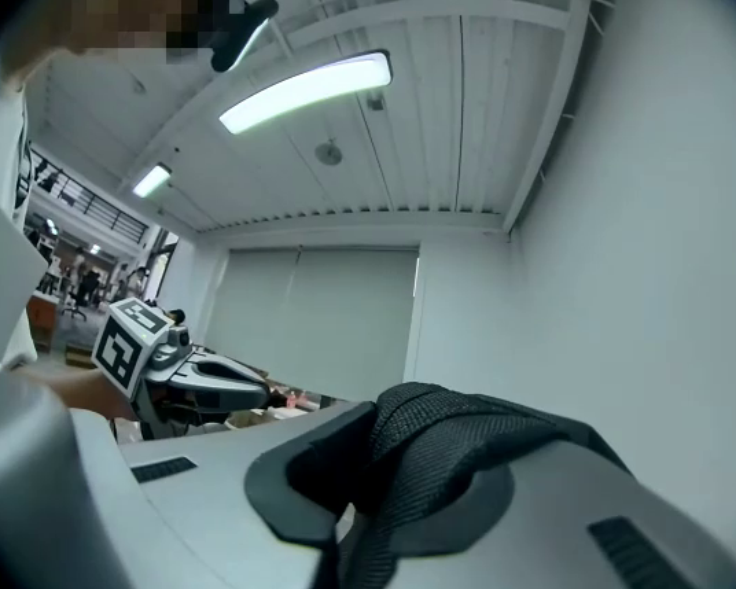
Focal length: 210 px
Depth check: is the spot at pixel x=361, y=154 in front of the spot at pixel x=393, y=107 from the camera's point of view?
No.

